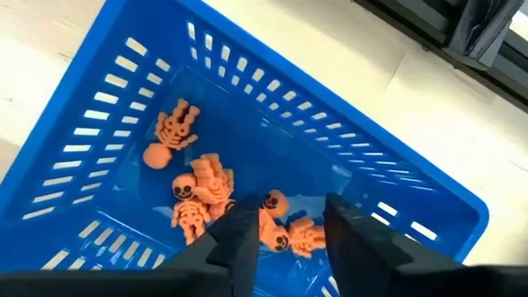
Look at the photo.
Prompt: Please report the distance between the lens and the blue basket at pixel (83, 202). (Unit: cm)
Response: About 13 cm

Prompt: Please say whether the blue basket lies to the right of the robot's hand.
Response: No

